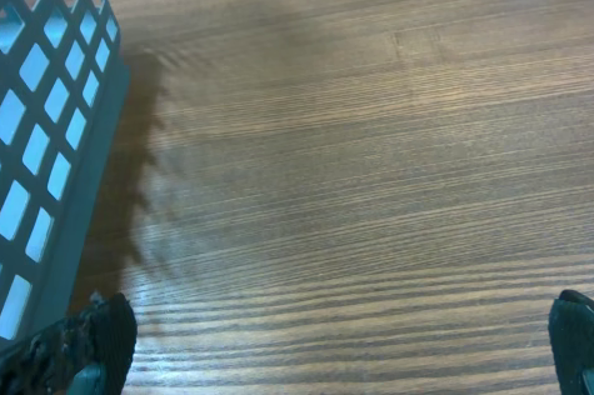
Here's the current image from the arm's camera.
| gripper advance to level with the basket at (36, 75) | 145 mm |
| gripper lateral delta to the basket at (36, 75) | left: 165 mm |
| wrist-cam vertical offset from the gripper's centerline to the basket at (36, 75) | up: 24 mm |
